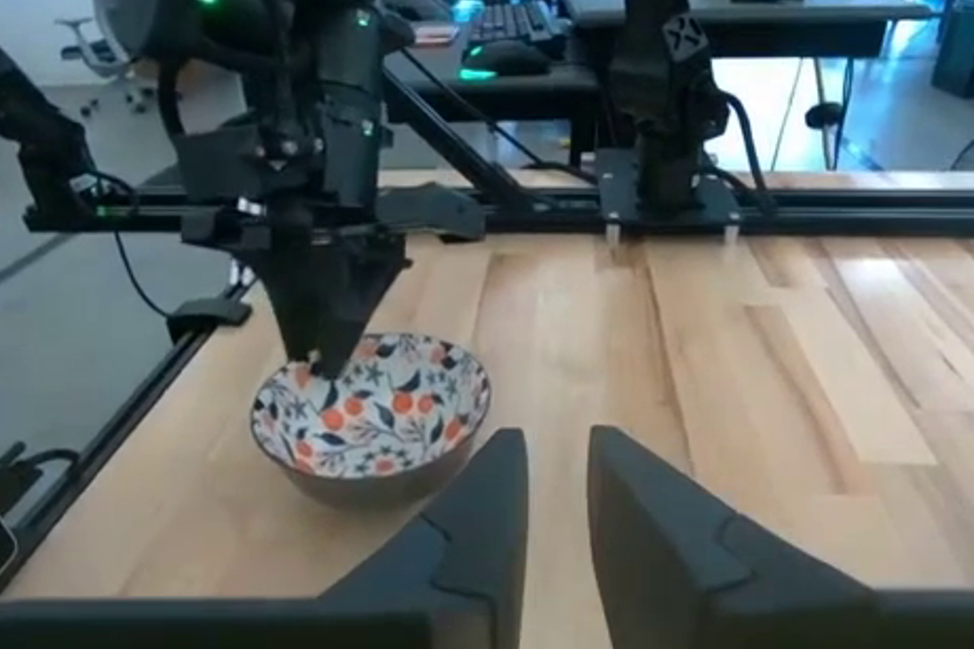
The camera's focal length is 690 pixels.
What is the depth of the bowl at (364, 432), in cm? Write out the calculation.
True size ≈ 11.8 cm
Opposite edges: (252, 420), (482, 420)
Size in pixels = 482 - 252 = 230 px
Depth = focal length × true size / size in pixels = 690 × 11.8 / 230 = 35.4 cm
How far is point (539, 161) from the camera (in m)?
0.79
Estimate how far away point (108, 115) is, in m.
3.99
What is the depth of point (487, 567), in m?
0.06
